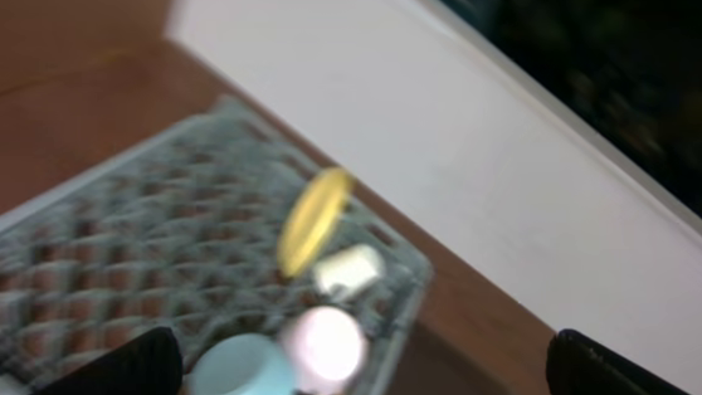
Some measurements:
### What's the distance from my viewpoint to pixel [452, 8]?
27.9 inches

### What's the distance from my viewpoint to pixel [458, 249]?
36.2 inches

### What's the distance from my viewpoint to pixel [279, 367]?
18.0 inches

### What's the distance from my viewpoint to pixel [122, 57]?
31.2 inches

